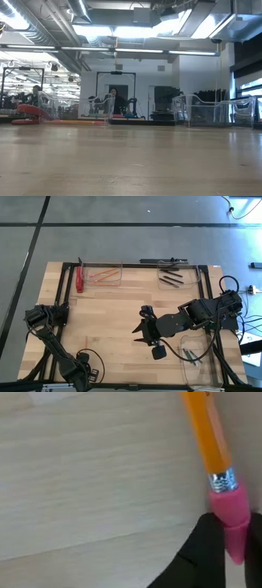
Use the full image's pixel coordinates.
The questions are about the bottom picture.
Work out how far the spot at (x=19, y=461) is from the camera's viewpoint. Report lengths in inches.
It's about 4.3 inches away.
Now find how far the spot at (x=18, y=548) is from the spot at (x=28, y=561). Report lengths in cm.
0.6 centimetres
